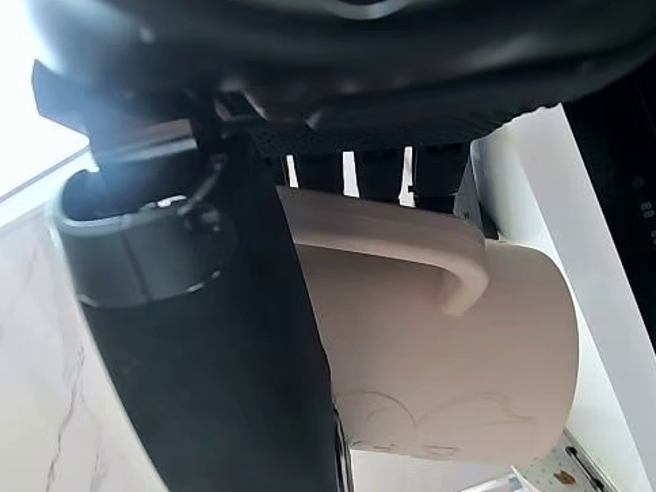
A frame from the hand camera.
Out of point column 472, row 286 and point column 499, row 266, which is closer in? That's point column 472, row 286.
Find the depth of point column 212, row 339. It's 6.5 centimetres away.
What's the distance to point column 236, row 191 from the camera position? The depth is 6.1 centimetres.
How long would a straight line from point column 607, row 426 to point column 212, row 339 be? The distance is about 44.6 centimetres.
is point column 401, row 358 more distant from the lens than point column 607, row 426 No
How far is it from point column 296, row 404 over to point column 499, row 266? 8.4 centimetres
